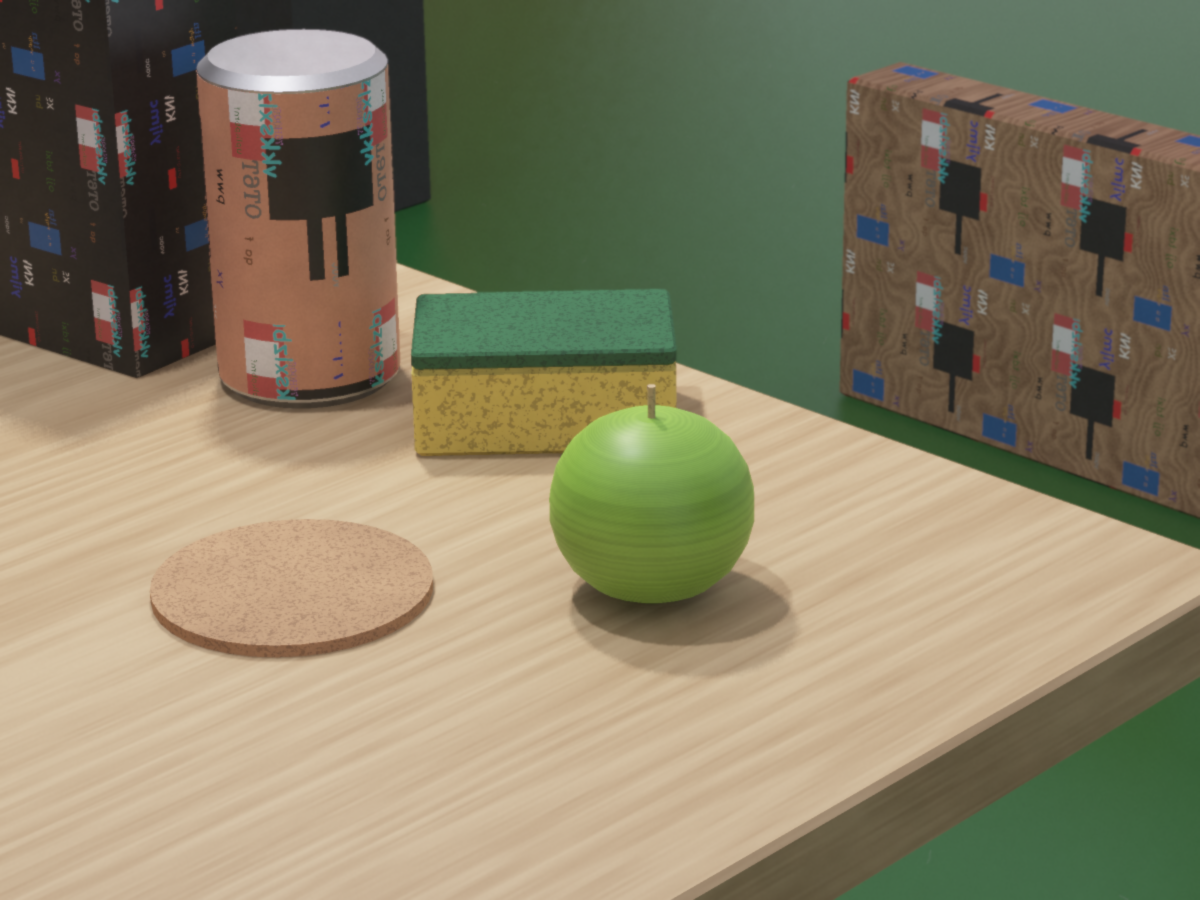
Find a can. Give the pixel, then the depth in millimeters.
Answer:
(300, 216), 983 millimeters

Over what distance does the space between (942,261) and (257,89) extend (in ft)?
5.277

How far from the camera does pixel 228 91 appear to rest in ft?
3.185

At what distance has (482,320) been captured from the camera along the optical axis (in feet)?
3.240

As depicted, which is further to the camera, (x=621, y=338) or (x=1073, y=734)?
(x=621, y=338)

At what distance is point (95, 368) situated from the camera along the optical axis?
1053 millimetres

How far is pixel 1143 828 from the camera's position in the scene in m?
1.958

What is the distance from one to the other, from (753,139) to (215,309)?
2390mm

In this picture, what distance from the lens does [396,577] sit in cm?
88.4

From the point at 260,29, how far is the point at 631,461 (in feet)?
7.324

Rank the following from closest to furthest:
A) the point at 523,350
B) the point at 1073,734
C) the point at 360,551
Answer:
the point at 1073,734 < the point at 360,551 < the point at 523,350

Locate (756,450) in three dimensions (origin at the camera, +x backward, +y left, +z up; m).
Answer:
(-0.978, -0.054, 0.000)

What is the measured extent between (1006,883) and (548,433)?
3.319ft

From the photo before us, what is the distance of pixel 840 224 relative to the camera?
309.1cm

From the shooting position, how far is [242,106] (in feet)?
3.183

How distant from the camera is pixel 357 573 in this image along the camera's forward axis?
88.6cm

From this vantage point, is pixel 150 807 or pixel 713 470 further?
pixel 713 470

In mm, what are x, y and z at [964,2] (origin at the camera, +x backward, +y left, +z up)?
(-3912, -498, 612)
